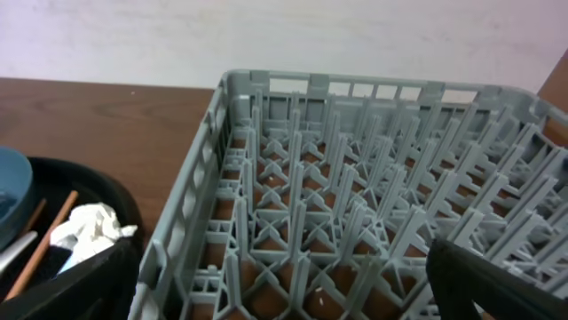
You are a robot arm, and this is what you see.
- In image space from the wrist cam, does the gripper go up or down toward the chopstick at (32, 263)?
= down
- Find the left/right offset of the chopstick at (32, 263) relative to the tips of the gripper. Use inches. Just the number. Positive means right.
= -9.8
- By how much should the gripper move forward to bring its tips level with the chopstick at (32, 263)? Use inches. Just the number.
= 5.6
